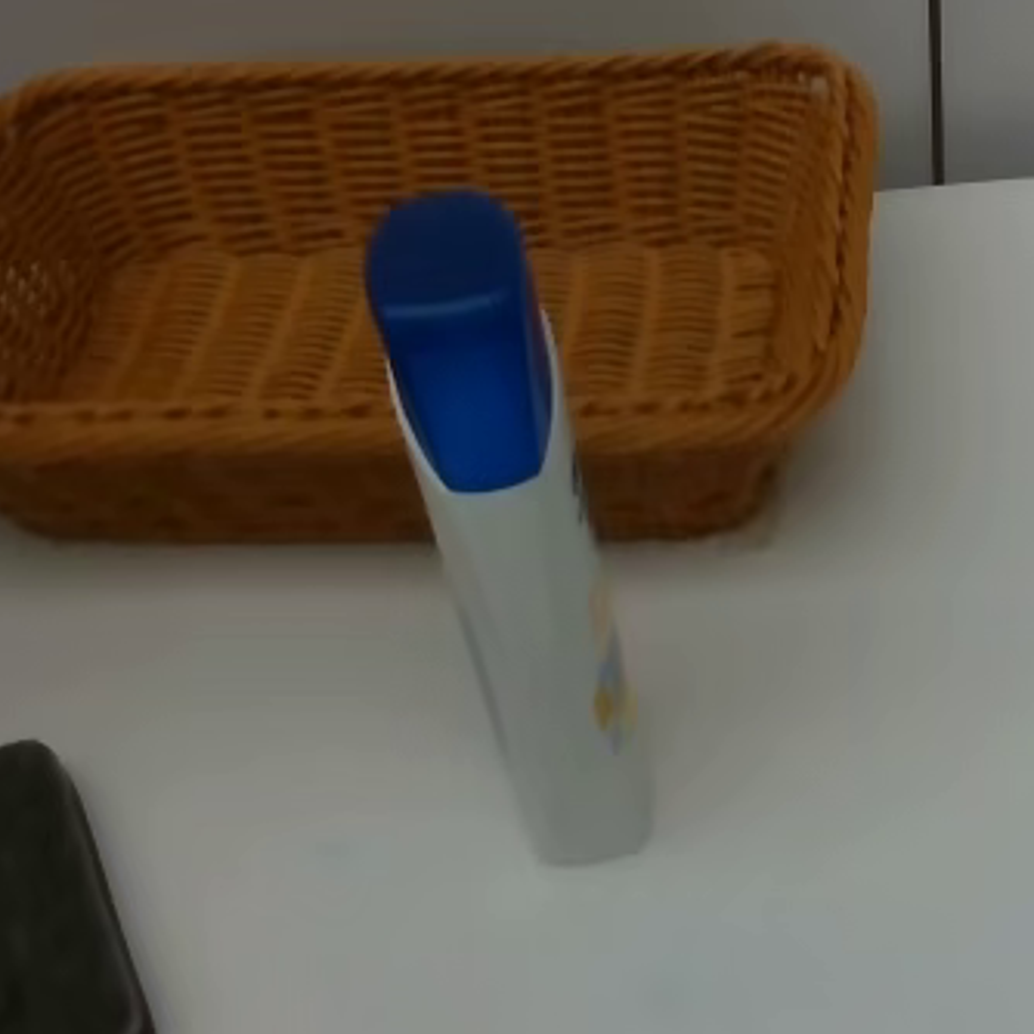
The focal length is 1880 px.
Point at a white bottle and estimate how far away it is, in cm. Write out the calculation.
Location: (515, 524)
Edge pixels: (436, 547), (587, 510)
Size in the image = √((587 - 436)² + (547 - 510)²) = 155 px
Physical size ≈ 3.2 cm
Depth = focal length × physical size / size in the image = 1880 × 3.2 / 155 = 38.8 cm
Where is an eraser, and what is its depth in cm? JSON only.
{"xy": [4, 933], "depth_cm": 44.3}
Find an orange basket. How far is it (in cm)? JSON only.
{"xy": [323, 338], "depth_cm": 62.1}
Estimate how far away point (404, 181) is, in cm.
63.9
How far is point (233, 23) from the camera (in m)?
0.666
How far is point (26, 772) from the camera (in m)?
0.476
